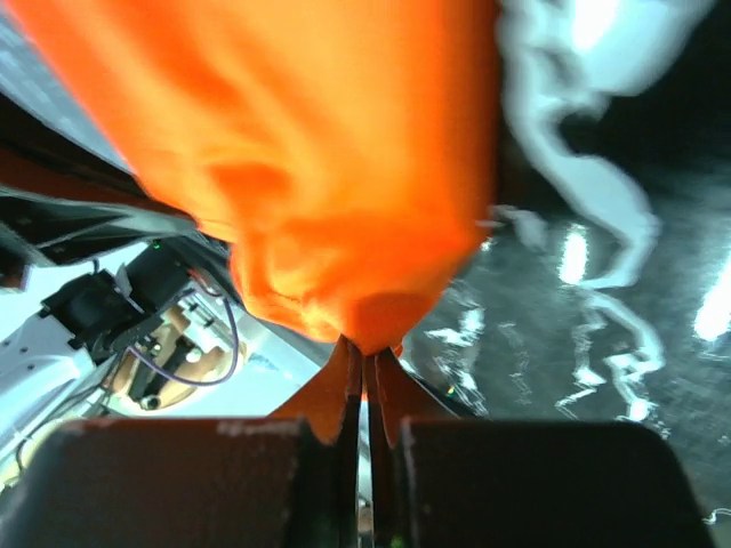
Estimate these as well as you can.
I want the one farther from the camera, the point at 522,325 or the point at 304,74. -> The point at 522,325 is further.
quick check: the point at 48,240 or the point at 460,308 closer to cam? -> It looks like the point at 460,308 is nearer.
Need depth of the point at 176,256 from the camera. -> It's about 0.506m away.
